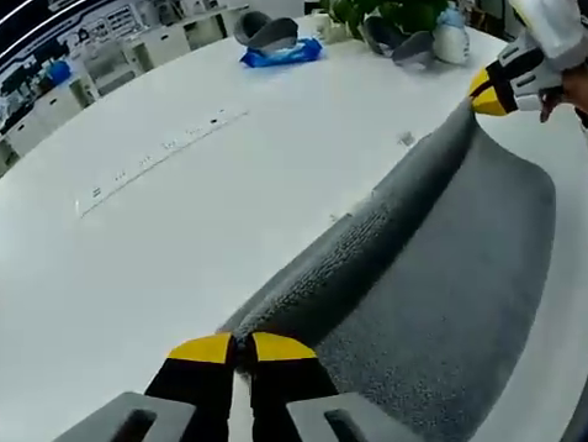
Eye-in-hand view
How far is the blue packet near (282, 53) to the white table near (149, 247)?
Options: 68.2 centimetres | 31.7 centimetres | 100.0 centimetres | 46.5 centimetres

46.5 centimetres

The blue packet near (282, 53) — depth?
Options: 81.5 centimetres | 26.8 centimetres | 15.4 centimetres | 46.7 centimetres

46.7 centimetres

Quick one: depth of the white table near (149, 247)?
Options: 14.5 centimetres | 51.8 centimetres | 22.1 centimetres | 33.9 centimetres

22.1 centimetres

